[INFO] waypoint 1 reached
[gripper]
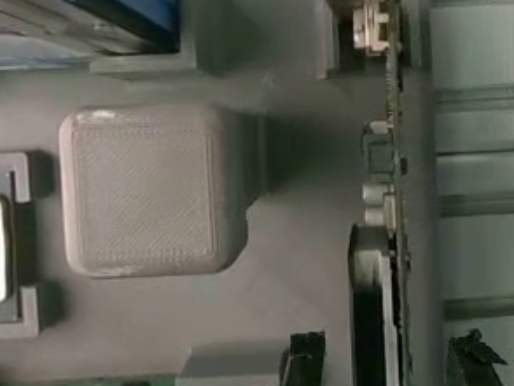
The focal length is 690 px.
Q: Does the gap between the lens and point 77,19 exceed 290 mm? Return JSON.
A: {"answer": false}
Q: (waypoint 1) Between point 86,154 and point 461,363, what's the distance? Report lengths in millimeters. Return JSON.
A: {"answer_mm": 79}
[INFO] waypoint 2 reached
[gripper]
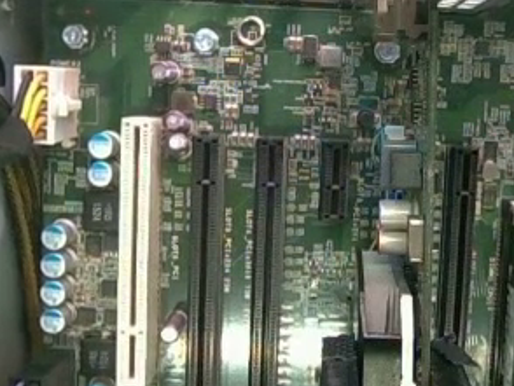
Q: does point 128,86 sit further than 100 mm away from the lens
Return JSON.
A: {"answer": true}
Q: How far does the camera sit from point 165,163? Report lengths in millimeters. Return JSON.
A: {"answer_mm": 228}
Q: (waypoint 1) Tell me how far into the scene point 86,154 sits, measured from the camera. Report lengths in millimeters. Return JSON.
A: {"answer_mm": 118}
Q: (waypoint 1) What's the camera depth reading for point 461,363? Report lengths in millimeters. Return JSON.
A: {"answer_mm": 131}
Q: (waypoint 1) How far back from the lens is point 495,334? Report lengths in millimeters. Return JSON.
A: {"answer_mm": 258}
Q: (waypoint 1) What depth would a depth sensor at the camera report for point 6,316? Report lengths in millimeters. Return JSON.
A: {"answer_mm": 257}
